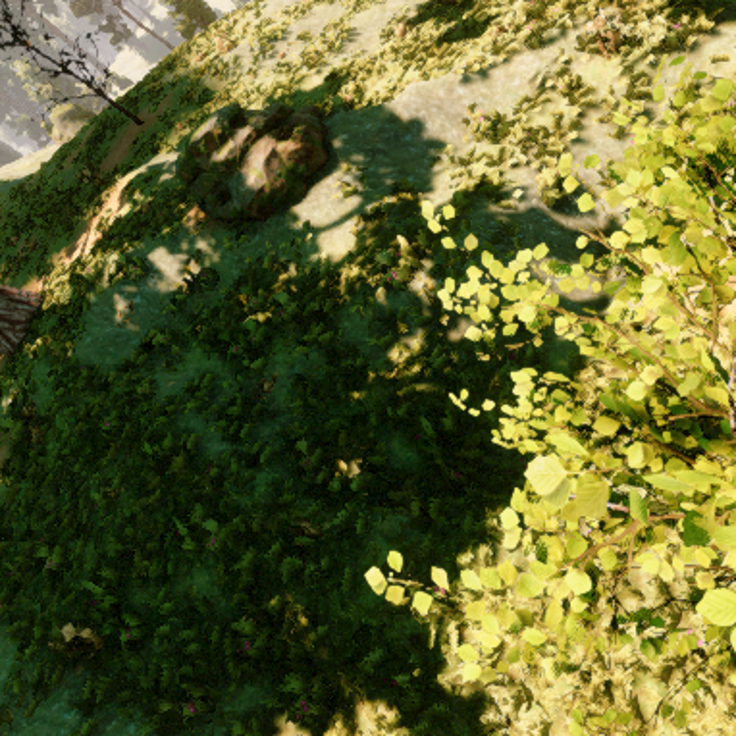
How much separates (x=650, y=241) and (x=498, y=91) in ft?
13.9

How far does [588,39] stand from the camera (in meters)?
10.7

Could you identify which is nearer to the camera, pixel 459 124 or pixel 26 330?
pixel 459 124

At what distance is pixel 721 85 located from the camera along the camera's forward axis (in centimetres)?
348

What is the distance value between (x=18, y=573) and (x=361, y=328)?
7.26 meters

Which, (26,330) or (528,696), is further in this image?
(26,330)

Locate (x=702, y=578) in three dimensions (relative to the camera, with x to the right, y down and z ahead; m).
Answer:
(1.77, 1.11, 3.42)

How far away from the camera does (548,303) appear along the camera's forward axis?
2.22 meters

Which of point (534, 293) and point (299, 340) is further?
point (299, 340)

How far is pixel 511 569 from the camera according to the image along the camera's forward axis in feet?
8.48

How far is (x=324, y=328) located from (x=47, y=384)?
678 centimetres

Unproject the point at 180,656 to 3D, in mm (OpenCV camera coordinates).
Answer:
(-2579, 3899, 8479)

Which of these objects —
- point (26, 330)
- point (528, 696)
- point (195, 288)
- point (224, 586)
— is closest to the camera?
point (528, 696)

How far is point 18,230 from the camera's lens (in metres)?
21.0

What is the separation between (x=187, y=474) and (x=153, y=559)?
4.30ft

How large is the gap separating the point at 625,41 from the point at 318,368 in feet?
25.0

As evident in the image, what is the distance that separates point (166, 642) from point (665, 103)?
11183 millimetres

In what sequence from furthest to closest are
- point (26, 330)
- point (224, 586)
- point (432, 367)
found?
point (26, 330)
point (432, 367)
point (224, 586)

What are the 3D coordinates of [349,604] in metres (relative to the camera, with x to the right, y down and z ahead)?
(-0.24, 2.77, 7.43)

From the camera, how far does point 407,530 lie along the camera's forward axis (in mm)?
7644

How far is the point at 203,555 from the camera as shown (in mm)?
8619

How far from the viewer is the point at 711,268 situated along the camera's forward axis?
11.1 ft

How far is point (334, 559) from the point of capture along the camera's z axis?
777cm
